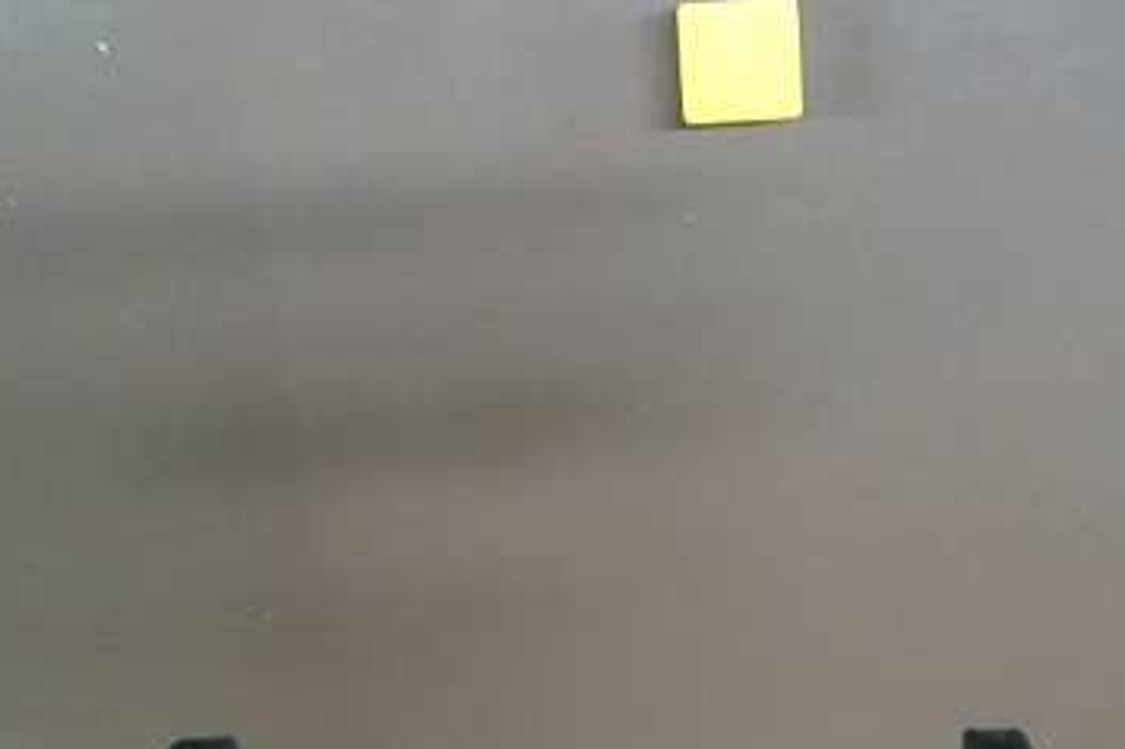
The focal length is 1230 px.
Edge to edge, the yellow block at (734, 48) spans 0.050 m.
